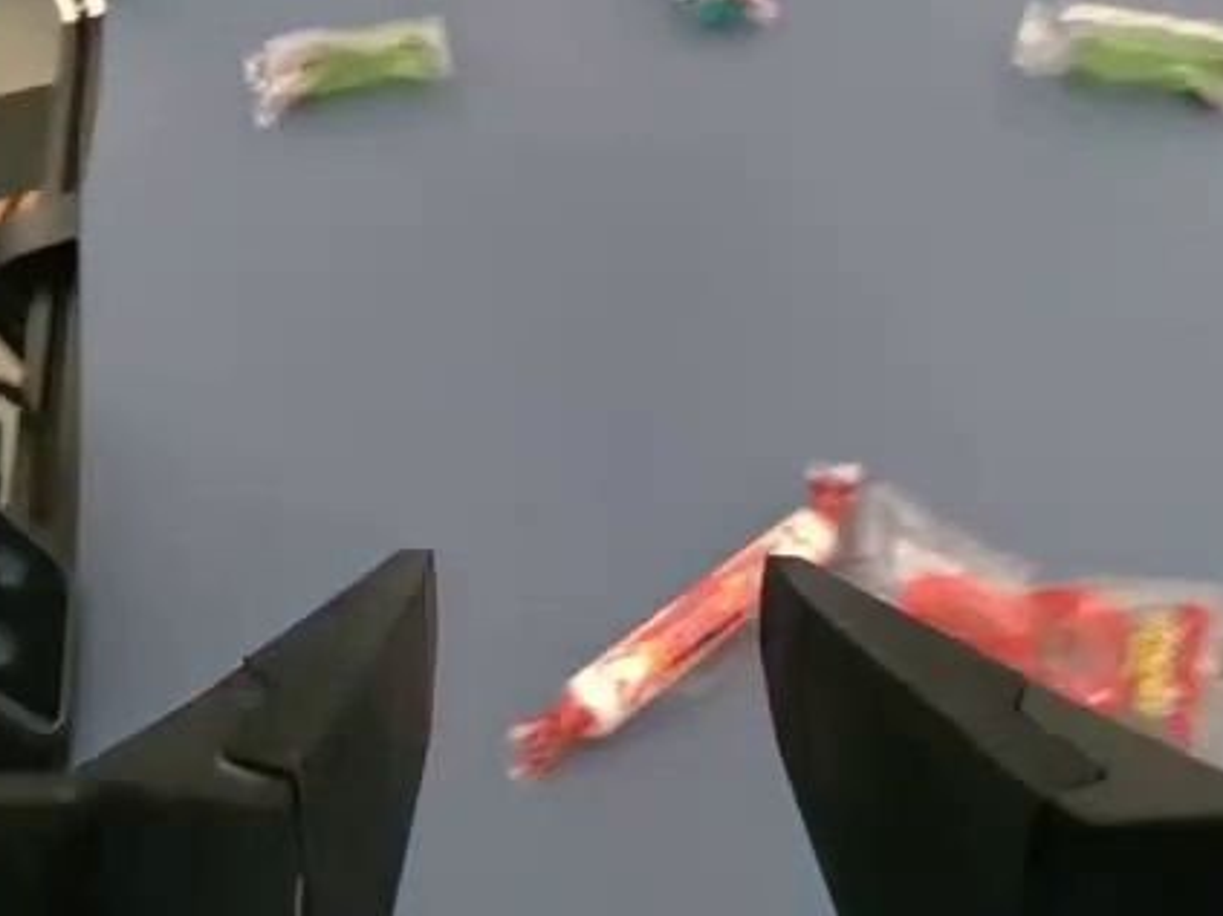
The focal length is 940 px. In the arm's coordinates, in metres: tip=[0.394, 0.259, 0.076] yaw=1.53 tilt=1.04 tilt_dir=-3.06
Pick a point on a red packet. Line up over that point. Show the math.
Red packet: at (1065, 637)
Where the gripper would land: (664, 795)
Gap right in the image ≈ 0.076 m
Gap up in the image ≈ 0.024 m
Image right, in the arm's axes = (cos(yaw), sin(yaw)) = (cos(1.53), sin(1.53)) = (0.041, 0.999)
Image up, in the arm's axes = (-sin(yaw), cos(yaw)) = (-0.999, 0.041)
Move = gap right × image right + gap up × image up = 0.076 × (0.041, 0.999) + 0.024 × (-0.999, 0.041) = (-0.021, 0.077) m
Goal = tip + move = (0.394, 0.259) + (-0.021, 0.077) = (0.373, 0.336) m
Length of the move = √((-0.021)² + 0.077²) = 0.080 m
Lined up before the move (within 0.02 m)? 0.080 ≥ 0.02, so no
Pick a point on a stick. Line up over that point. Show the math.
Stick: at (675, 628)
Where the gripper would land: (664, 795)
Gap right in the image ≈ 0.005 m
Gap up in the image ≈ 0.028 m
Image right, in the arm's axes = (cos(yaw), sin(yaw)) = (cos(1.53), sin(1.53)) = (0.041, 0.999)
Image up, in the arm's axes = (-sin(yaw), cos(yaw)) = (-0.999, 0.041)
Move = gap right × image right + gap up × image up = 0.005 × (0.041, 0.999) + 0.028 × (-0.999, 0.041) = (-0.028, 0.006) m
Goal = tip + move = (0.394, 0.259) + (-0.028, 0.006) = (0.366, 0.265) m
Length of the move = √((-0.028)² + 0.006²) = 0.029 m
Lined up before the move (within 0.02 m)? 0.029 ≥ 0.02, so no
